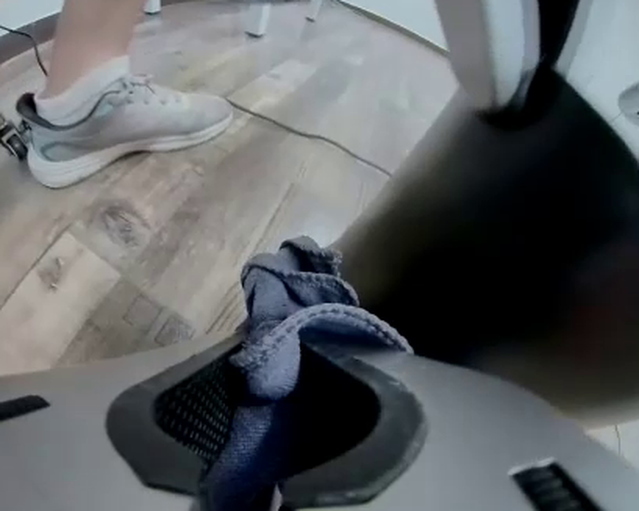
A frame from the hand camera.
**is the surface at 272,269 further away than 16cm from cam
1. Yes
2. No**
2

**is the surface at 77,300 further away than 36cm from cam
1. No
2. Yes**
1

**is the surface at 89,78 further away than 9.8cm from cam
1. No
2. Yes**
2

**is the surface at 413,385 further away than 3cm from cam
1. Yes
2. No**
1

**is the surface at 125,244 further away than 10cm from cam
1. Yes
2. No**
1

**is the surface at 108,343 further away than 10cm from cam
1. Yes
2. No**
1

